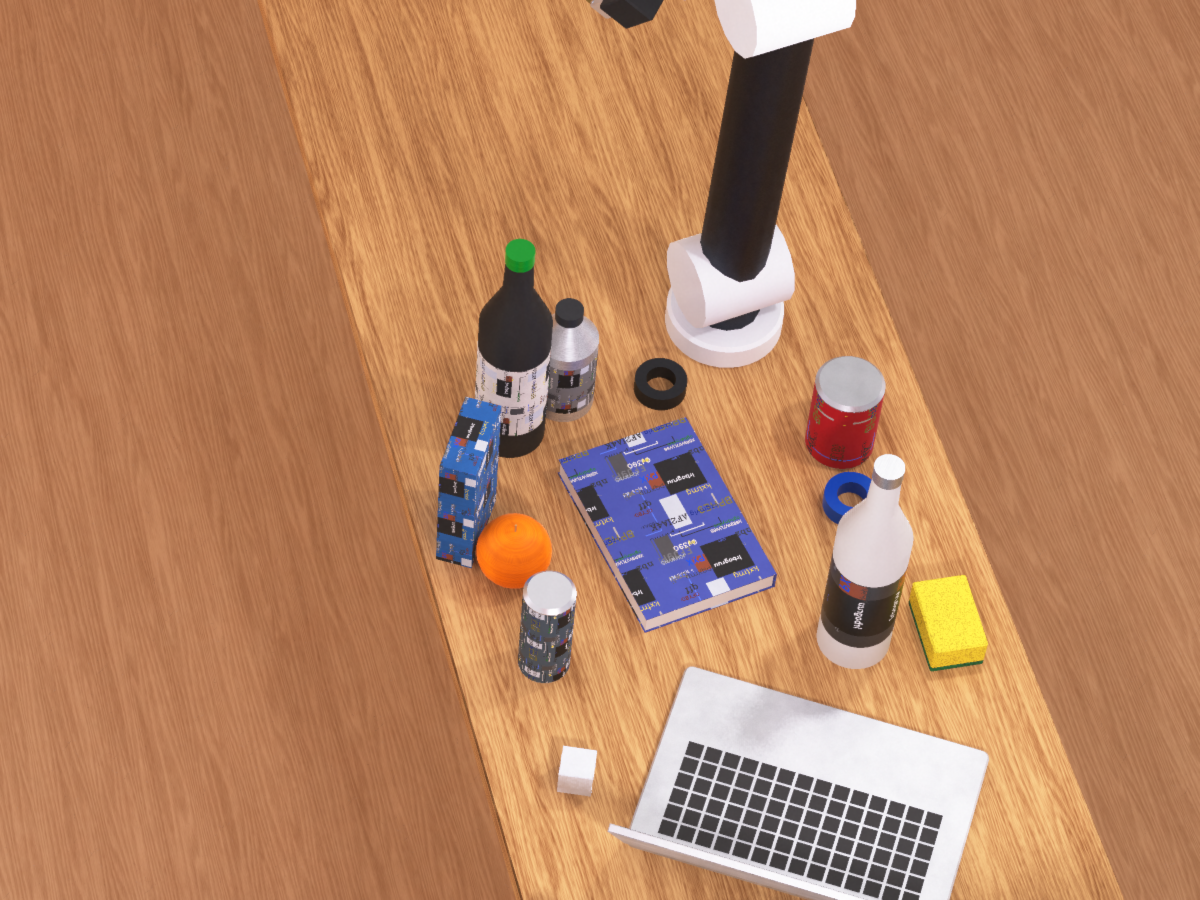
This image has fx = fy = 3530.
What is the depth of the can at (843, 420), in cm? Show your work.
Real size ≈ 12.5 cm
Opposite edges: (834, 468), (855, 357)
Size in the image = √((855 - 834)² + (468 - 357)²) = 113 px
Distance from the camera = focal length × real size / size in the image = 3530 × 12.5 / 113 = 390.5 cm
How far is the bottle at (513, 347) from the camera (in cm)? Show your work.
Real size ≈ 7.4 cm
Opposite edges: (478, 345), (550, 351)
Size in the image = √((550 - 478)² + (351 - 345)²) = 72 px
Distance from the camera = focal length × real size / size in the image = 3530 × 7.4 / 72 = 362.8 cm
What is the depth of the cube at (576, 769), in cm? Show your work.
Real size ≈ 4.4 cm
Opposite edges: (573, 793), (580, 748)
Size in the image = √((580 - 573)² + (793 - 748)²) = 46 px
Distance from the camera = focal length × real size / size in the image = 3530 × 4.4 / 46 = 337.7 cm
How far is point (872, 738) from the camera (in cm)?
355.1
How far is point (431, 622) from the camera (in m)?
4.47
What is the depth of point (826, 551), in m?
3.70
